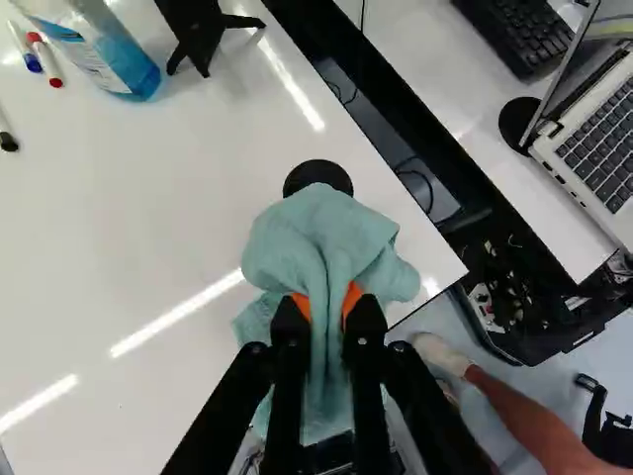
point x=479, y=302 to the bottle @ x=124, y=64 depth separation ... 64.3 centimeters
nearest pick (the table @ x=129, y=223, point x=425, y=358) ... The table @ x=129, y=223
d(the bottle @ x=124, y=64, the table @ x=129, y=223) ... 19.1 centimeters
